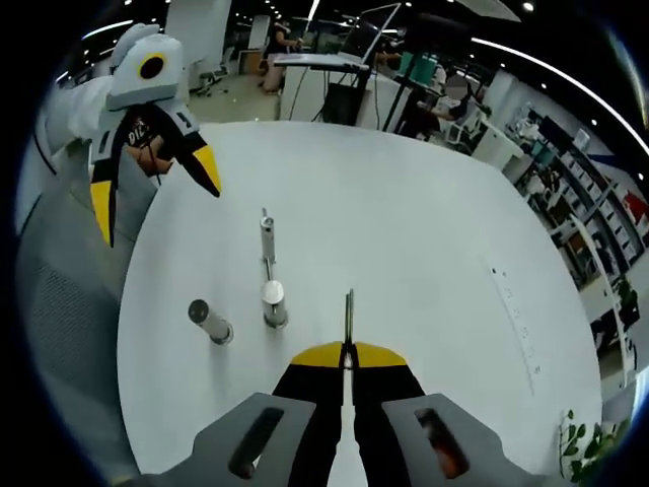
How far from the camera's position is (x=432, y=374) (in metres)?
0.20

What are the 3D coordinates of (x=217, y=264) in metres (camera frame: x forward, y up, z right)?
(0.226, -0.018, -0.141)

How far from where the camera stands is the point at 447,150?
0.64 meters

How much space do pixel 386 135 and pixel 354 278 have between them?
488mm

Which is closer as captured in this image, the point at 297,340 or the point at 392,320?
the point at 297,340

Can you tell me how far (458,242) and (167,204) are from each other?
49.5 cm

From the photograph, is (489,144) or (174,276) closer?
(174,276)

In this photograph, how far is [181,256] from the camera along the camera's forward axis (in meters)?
0.22

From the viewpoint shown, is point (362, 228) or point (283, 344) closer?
point (283, 344)

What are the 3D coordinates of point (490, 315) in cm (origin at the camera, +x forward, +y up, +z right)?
(26.4, -10.3, 23.9)

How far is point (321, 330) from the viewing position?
21.1 cm

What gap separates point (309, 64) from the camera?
41.9 cm

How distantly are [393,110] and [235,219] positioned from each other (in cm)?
176.3

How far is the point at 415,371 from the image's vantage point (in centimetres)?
20.0

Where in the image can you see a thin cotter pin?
(350, 318)

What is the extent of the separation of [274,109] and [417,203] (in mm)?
2855

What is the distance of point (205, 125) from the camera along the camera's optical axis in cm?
41.9

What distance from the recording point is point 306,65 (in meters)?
0.42
